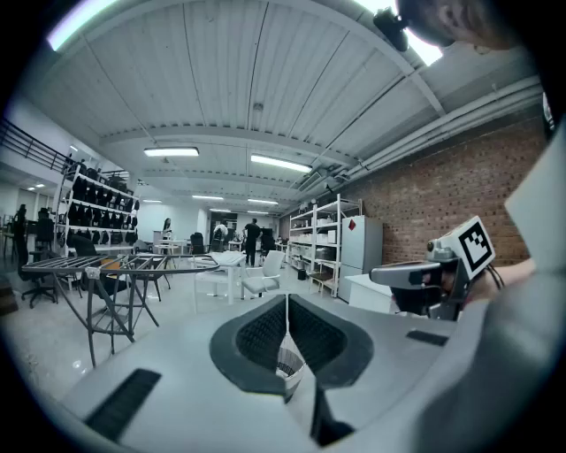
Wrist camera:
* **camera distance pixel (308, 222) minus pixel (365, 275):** 8.4 feet
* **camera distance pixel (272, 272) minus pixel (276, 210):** -11.9 feet
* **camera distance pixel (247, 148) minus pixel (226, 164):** -2.1 feet
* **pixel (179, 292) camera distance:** 6.3 feet
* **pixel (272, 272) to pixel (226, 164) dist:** 9.7 feet
